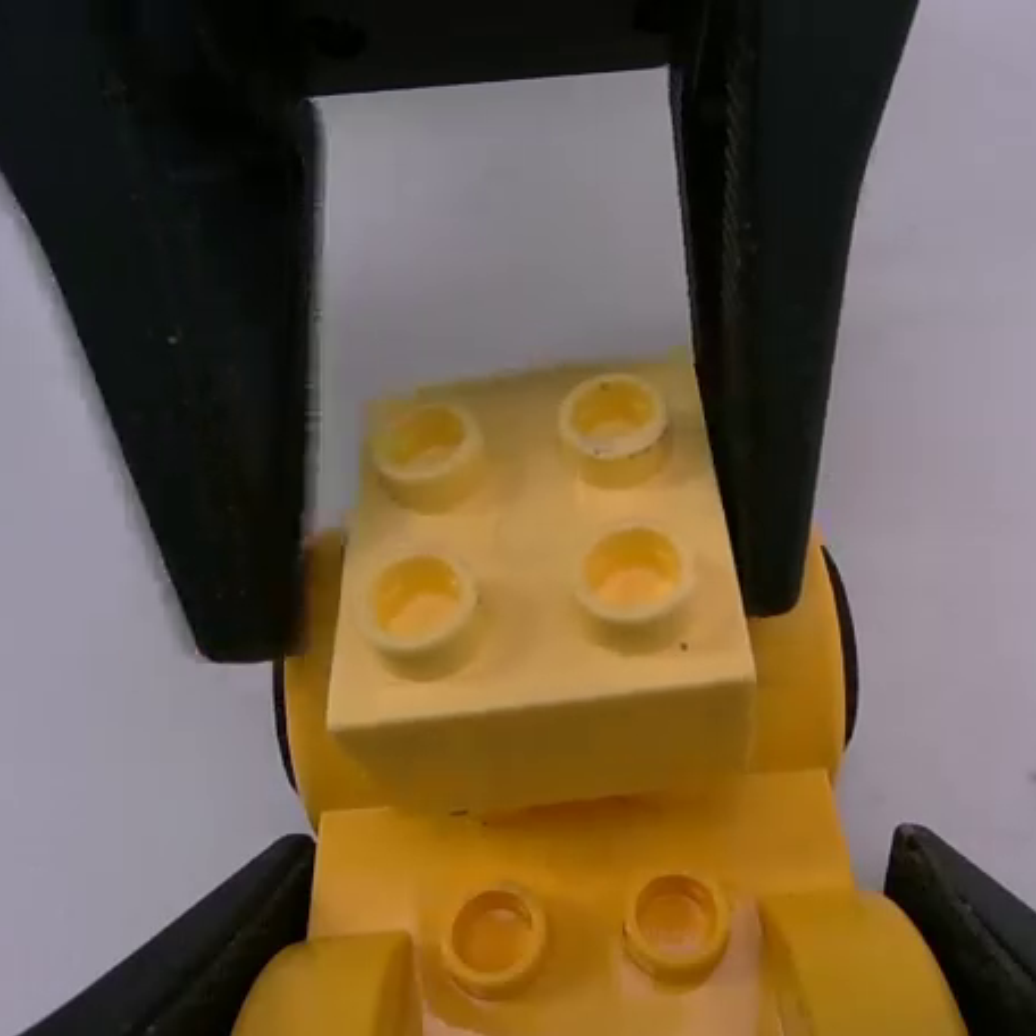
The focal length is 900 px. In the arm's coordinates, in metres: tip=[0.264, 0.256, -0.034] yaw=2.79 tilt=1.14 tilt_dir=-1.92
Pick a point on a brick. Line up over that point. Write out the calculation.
Brick: pixel (539, 571)
Where the gripper would land: (604, 882)
Error right in the image ≈ -0.004 m
Error up in the image ≈ 0.012 m
Image right, in the arm's axes = (cos(yaw), sin(yaw)) = (cos(2.79), sin(2.79)) = (-0.939, 0.344)
Image up, in the arm's axes = (-sin(yaw), cos(yaw)) = (-0.344, -0.939)
Move = error right × image right + error up × image up = -0.004 × (-0.939, 0.344) + 0.012 × (-0.344, -0.939) = (0.000, -0.013) m
New position = tip + move = (0.264, 0.256) + (0.000, -0.013) = (0.264, 0.243) m
Distance to move = √(0.000² + (-0.013)²) = 0.013 m
Already lined up (within 0.02 m)? 0.013 < 0.02, so yes
